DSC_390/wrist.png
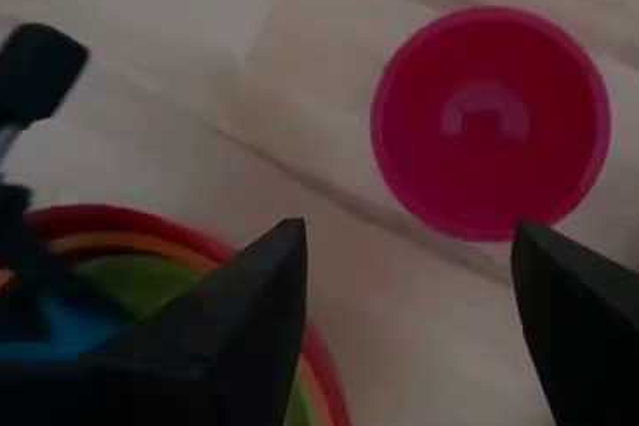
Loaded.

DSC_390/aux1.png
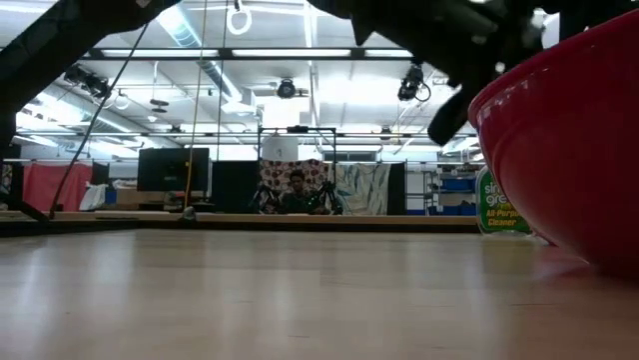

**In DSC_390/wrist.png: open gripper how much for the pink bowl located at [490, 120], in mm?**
Close to 117 millimeters.

